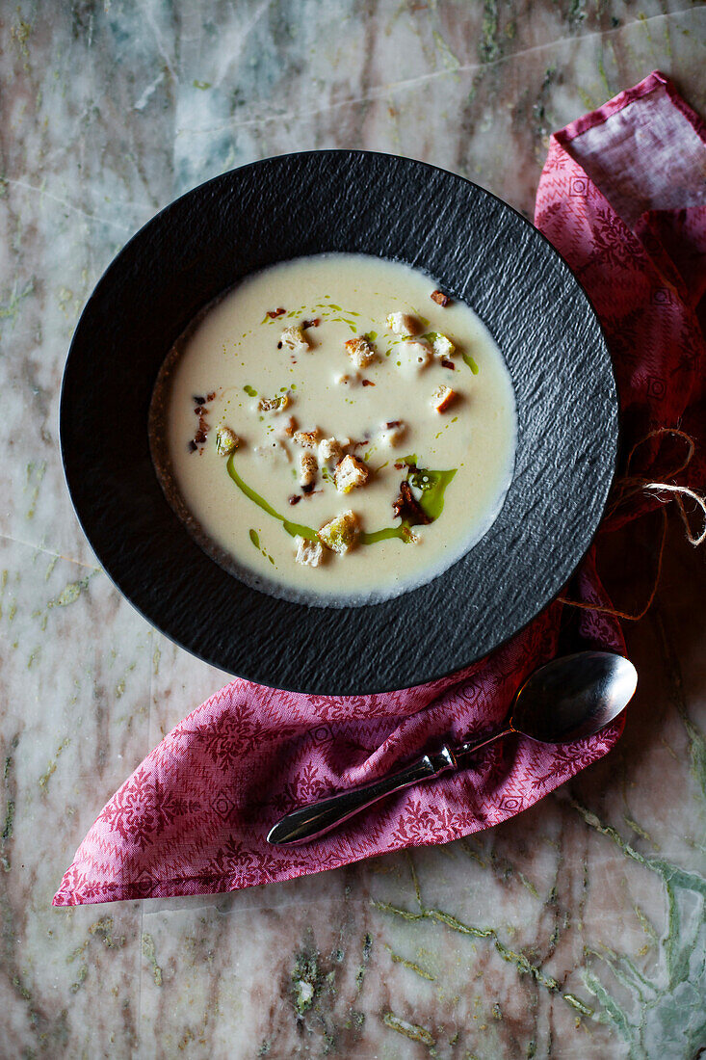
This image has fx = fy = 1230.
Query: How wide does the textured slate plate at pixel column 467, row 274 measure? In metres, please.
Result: 0.270 m
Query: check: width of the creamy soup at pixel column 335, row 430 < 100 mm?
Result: no
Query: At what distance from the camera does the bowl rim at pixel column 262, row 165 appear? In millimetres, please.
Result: 612 mm
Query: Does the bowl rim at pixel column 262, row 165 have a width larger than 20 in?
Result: no
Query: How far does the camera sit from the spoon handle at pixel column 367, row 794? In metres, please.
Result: 0.613 m
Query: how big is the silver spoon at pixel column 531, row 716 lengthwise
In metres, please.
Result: 0.203 m
